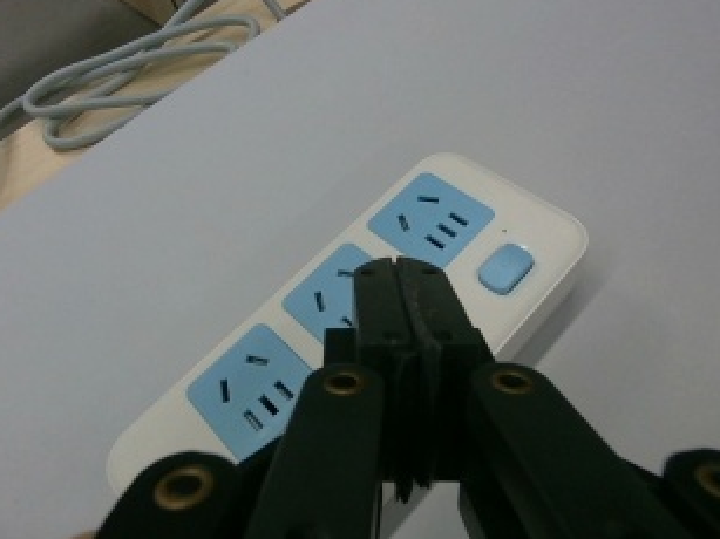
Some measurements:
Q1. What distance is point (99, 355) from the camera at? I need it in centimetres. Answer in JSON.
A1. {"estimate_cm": 21.3}

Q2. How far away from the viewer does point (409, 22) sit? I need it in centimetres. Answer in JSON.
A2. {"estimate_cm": 30.8}

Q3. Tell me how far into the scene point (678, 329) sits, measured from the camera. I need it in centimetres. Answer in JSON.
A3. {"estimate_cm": 18.2}

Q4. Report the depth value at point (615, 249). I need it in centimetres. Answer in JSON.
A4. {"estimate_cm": 20.3}

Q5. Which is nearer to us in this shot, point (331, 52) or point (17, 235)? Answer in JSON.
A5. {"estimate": "point (17, 235)"}

